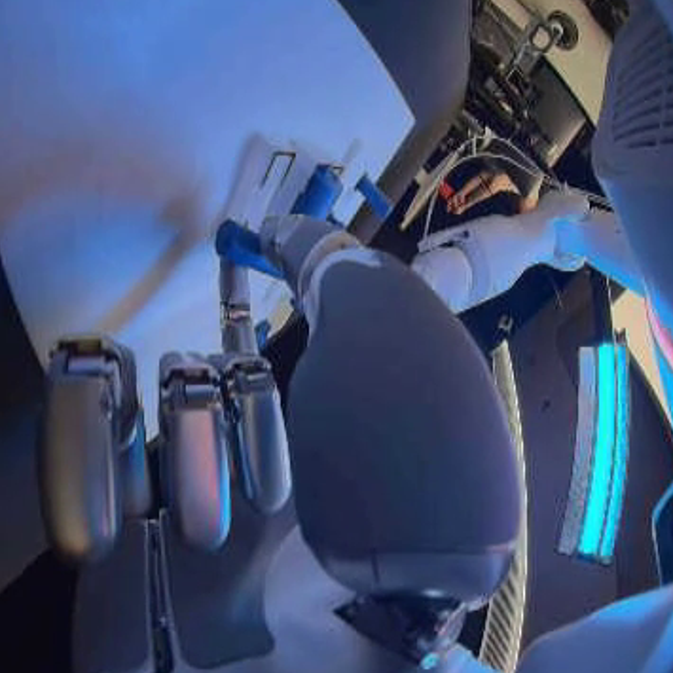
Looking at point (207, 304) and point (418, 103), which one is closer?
point (207, 304)

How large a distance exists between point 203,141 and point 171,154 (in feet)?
0.05

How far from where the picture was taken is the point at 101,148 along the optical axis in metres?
0.05

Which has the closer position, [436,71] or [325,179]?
[325,179]

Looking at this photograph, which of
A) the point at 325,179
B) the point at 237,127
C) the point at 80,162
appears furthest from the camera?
the point at 325,179

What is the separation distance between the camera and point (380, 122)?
21.2 centimetres

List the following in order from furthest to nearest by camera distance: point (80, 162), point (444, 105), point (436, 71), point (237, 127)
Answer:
point (444, 105) → point (436, 71) → point (237, 127) → point (80, 162)

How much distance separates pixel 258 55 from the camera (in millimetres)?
75

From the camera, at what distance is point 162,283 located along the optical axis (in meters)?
0.12

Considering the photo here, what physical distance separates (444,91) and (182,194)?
419 millimetres

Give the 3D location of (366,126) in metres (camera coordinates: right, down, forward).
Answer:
(0.032, -0.148, 0.197)

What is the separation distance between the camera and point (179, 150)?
0.251 ft

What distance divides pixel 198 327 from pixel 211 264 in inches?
2.33

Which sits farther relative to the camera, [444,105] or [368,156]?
[444,105]

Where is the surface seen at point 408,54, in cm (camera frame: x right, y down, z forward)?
(7.0, -18.6, 16.1)

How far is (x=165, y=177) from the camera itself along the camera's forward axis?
0.259 feet

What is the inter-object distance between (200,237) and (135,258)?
4.0 centimetres

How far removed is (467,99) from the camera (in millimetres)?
508

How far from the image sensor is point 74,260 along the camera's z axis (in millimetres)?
60

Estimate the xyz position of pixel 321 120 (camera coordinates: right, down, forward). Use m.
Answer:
(-0.006, -0.111, 0.141)

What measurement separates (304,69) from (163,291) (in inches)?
4.90

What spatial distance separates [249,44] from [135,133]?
0.168ft

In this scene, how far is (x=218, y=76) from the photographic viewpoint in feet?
0.23
